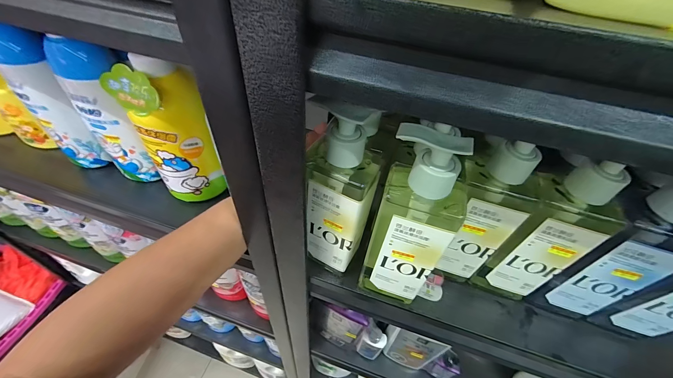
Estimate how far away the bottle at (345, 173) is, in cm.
28.5
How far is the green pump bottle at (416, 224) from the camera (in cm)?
27.7
